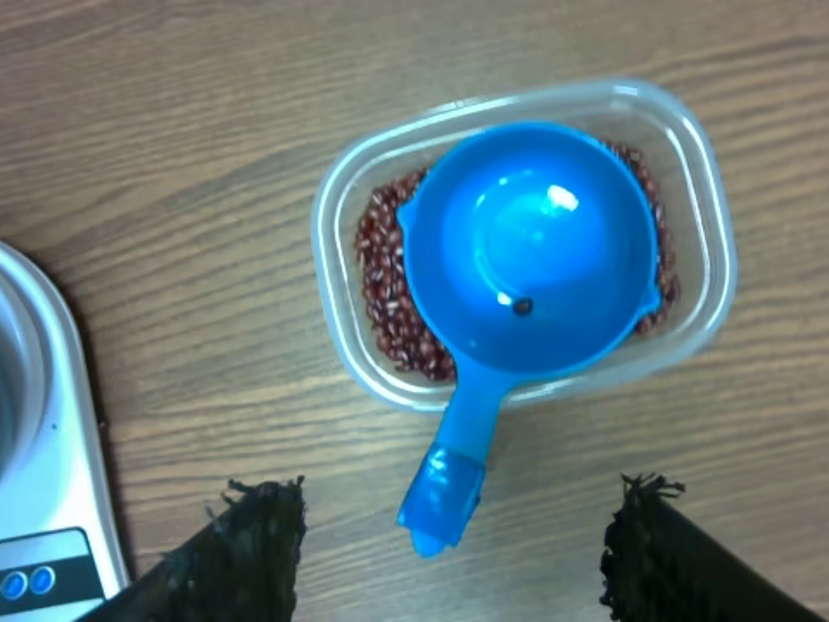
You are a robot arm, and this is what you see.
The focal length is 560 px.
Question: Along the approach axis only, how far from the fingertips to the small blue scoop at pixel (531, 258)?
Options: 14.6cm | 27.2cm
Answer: 14.6cm

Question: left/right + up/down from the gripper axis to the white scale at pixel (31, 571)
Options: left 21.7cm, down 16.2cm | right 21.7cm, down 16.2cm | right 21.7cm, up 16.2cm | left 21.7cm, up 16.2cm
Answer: left 21.7cm, down 16.2cm

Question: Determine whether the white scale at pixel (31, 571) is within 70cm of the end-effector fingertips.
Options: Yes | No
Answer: Yes

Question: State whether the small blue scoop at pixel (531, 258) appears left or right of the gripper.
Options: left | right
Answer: right

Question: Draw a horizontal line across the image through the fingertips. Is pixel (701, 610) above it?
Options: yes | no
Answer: no

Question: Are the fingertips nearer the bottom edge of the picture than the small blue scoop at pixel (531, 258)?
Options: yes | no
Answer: yes

